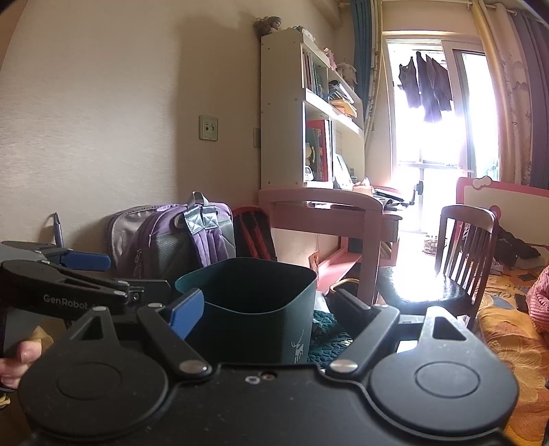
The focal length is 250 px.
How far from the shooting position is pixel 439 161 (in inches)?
90.09

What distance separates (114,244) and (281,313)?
0.431 metres

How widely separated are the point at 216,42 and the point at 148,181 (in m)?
0.586

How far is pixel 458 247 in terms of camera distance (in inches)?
36.78

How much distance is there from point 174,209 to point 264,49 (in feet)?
2.894

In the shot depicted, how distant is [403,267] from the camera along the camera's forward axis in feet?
3.580

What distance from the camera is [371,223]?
793 millimetres

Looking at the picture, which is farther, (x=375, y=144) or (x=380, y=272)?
(x=375, y=144)

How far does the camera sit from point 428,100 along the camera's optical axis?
1885mm

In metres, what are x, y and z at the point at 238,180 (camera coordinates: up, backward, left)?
(0.202, -0.935, 0.108)

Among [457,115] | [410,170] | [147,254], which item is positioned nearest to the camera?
[147,254]

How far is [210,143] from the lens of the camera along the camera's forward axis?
79.9 cm

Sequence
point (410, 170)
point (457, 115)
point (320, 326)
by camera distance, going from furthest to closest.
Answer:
point (410, 170)
point (457, 115)
point (320, 326)

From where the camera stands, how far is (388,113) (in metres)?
1.649

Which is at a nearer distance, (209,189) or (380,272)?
(209,189)

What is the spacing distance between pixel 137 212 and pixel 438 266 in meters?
1.284

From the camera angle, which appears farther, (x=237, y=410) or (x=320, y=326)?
(x=320, y=326)

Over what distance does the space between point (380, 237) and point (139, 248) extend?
0.709m

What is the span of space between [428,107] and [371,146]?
989 millimetres

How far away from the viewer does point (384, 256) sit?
184.7cm

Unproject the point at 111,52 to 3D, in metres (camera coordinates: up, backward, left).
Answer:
(0.478, -0.446, 0.409)

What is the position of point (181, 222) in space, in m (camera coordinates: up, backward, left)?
(0.025, -0.502, 0.175)

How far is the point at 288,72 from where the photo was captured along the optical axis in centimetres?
87.5
